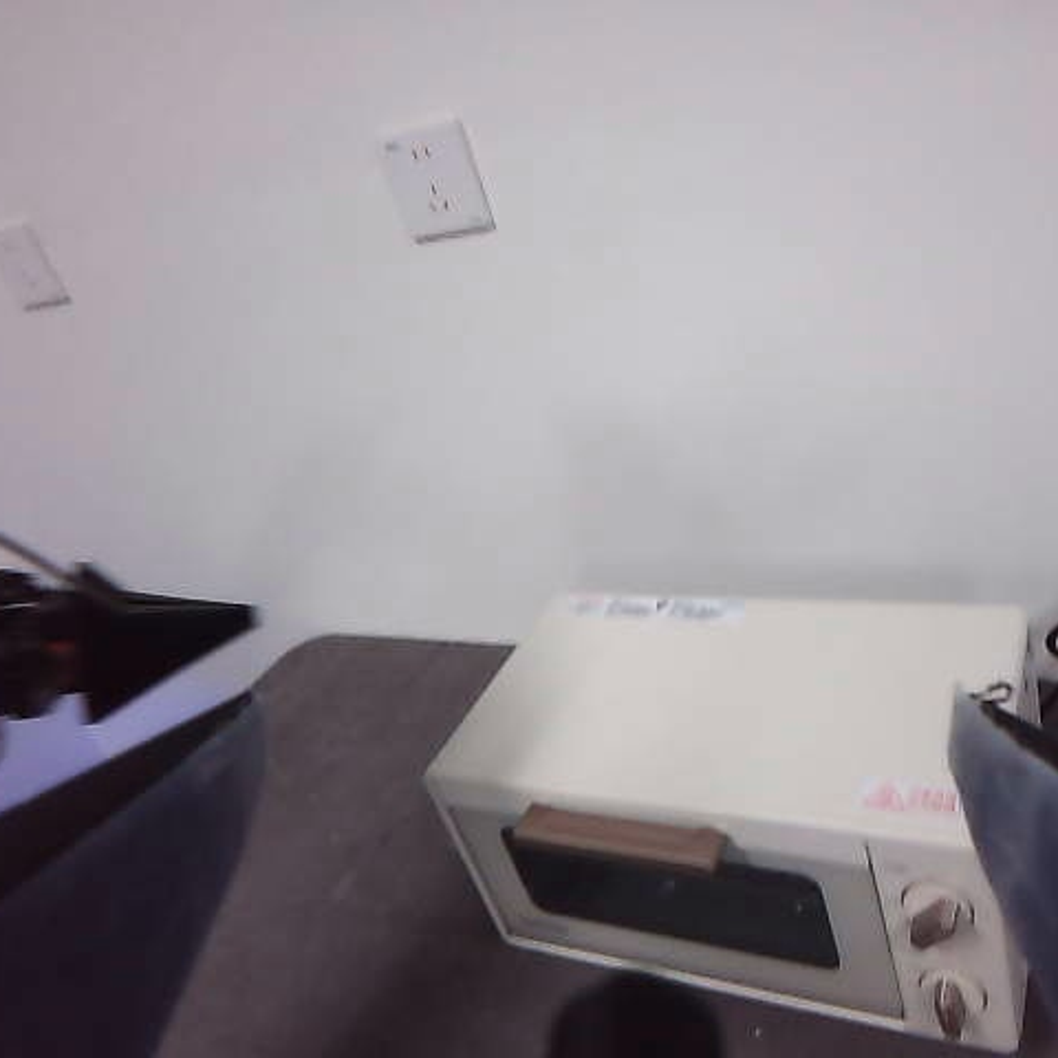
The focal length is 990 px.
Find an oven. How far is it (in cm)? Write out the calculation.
Location: (759, 706)
Endpoints: (721, 990), (737, 600)
Size in pixels = sqrt((737 - 721)^2 + (990 - 600)^2) = 390 px
True size: about 26.3 cm
Distance from the camera = focal length * true size / size in pixels = 990 * 26.3 / 390 = 66.8 cm
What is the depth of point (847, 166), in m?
0.718
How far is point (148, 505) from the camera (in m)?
1.268
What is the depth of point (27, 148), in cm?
101.8
